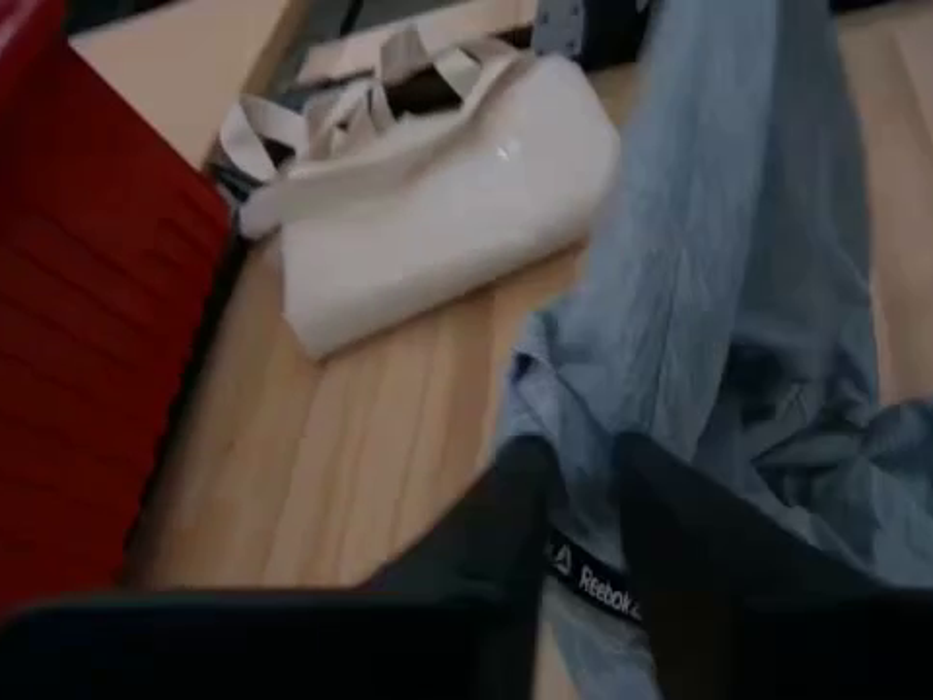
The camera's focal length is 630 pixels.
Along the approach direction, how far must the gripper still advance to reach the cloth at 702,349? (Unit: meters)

approximately 0.033 m

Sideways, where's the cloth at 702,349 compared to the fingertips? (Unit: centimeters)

2.7 cm to the right

